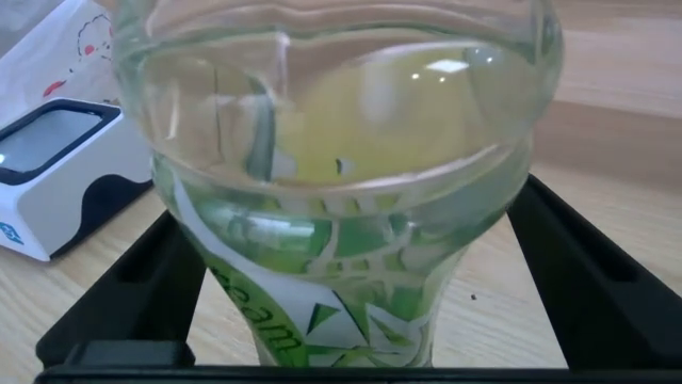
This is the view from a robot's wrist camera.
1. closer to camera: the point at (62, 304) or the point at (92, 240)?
point at (62, 304)
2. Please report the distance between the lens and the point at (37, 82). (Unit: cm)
36.1
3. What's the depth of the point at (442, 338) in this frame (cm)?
19.2
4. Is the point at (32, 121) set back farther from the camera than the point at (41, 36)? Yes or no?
No.
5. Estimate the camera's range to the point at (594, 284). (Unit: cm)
7.9
